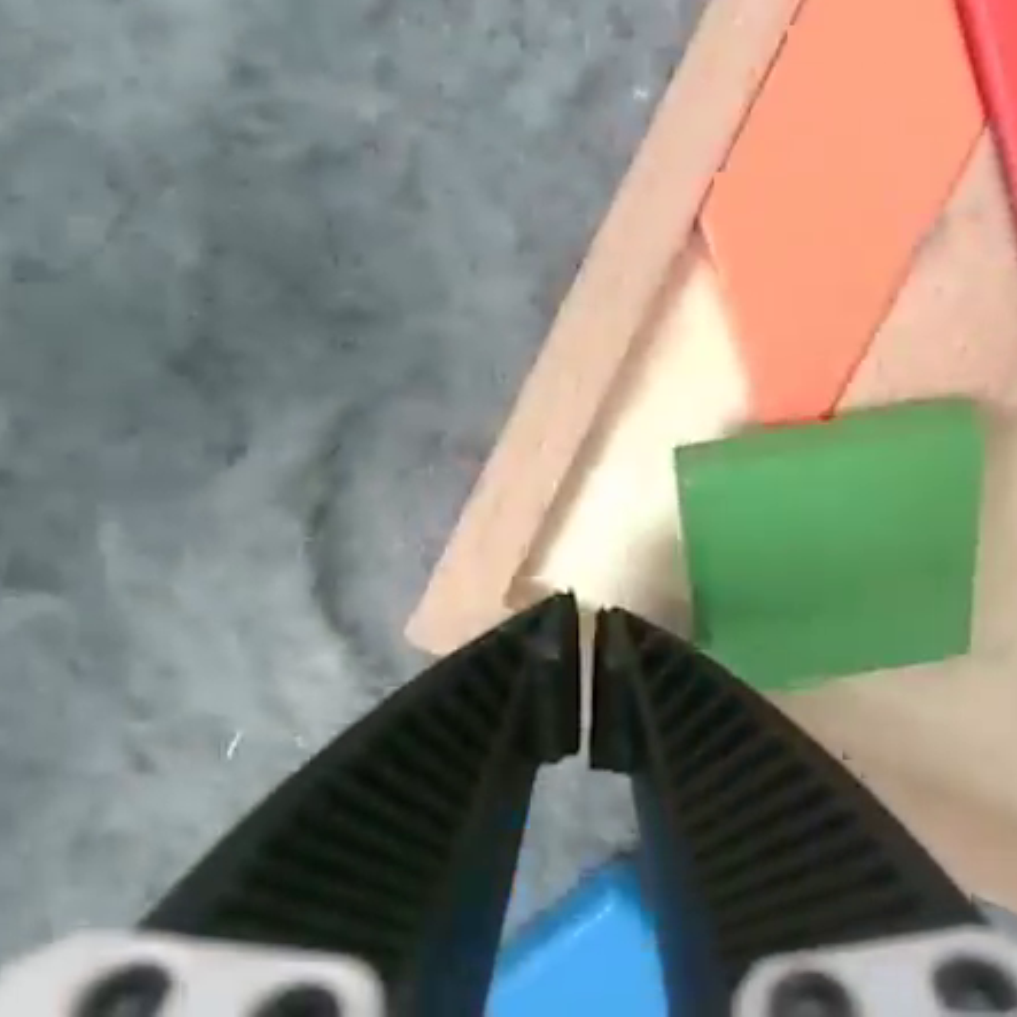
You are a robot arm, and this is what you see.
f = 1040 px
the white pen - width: White pen not found.
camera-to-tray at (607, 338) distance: 132 mm.
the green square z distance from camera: 135 mm.
